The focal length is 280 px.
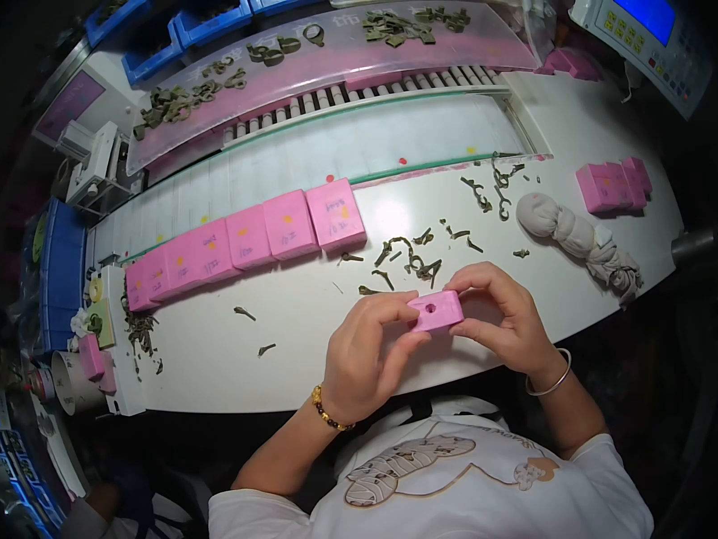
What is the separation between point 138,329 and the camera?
33.4 cm

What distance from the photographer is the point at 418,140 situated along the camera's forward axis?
1.087 ft

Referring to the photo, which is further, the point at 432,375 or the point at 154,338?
the point at 154,338

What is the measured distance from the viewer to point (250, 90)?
26.5 centimetres

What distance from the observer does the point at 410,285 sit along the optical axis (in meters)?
0.315

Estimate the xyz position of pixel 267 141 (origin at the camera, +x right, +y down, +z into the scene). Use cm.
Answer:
(-13.1, -18.6, 35.3)

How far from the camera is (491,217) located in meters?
0.317

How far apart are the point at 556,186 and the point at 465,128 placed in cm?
16.0

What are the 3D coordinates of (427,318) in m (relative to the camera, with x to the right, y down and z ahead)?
(0.061, 0.044, 0.239)

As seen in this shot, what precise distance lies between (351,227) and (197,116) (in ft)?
0.822

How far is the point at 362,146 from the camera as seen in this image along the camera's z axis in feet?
1.103

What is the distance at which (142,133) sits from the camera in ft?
0.883

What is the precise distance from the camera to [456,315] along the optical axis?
0.235 meters

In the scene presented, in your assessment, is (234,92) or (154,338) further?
(154,338)

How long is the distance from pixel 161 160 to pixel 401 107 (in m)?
0.424

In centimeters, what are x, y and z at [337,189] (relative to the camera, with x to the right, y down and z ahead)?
(-2.5, -9.2, 30.6)

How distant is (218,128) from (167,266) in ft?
0.786

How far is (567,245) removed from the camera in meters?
0.278

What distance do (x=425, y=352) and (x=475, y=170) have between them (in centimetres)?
24.2

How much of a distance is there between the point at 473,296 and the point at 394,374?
0.126 m
